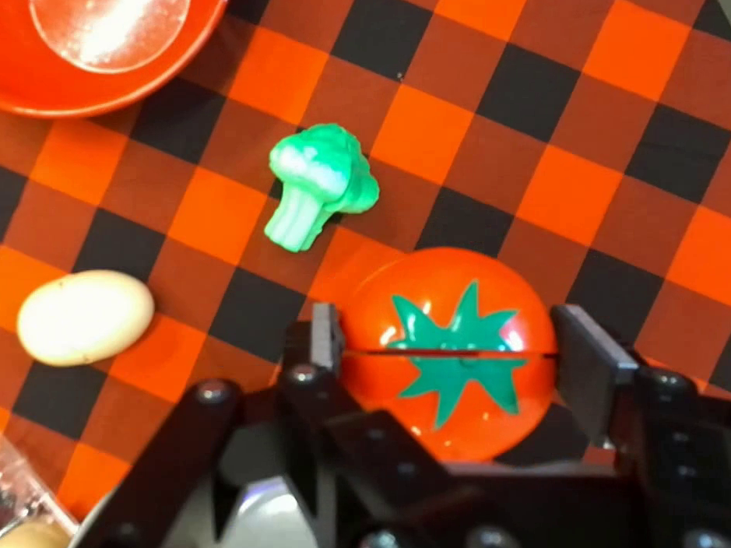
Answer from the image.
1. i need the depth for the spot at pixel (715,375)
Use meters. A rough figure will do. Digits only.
0.30
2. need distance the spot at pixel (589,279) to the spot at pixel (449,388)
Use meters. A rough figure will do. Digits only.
0.18
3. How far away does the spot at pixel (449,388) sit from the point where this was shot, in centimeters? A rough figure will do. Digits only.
15
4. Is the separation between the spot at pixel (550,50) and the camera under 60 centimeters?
Yes.
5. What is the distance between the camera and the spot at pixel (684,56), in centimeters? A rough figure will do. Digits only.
30
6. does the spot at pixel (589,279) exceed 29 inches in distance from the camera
No.
